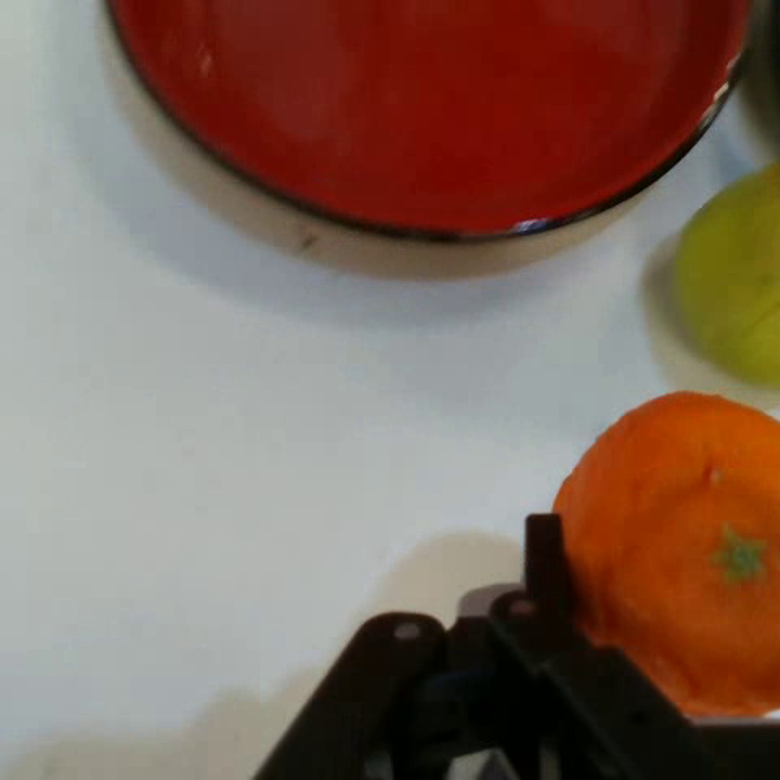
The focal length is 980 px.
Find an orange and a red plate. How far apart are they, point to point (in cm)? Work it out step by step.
Orange: at (715, 551), depth: about 15.5 cm
Red plate: at (424, 101), depth: about 39.0 cm
Difference across the image: about 15.5 cm
Depth difference = 39.0 - 15.5 = 23.5 cm
Straight-line distance = sqrt(difference across the image^2 + depth difference^2) = sqrt(15.5^2 + 23.5^2) = 28.2 cm
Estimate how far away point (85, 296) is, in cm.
35.7
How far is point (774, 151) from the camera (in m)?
0.41
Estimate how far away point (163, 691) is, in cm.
31.9
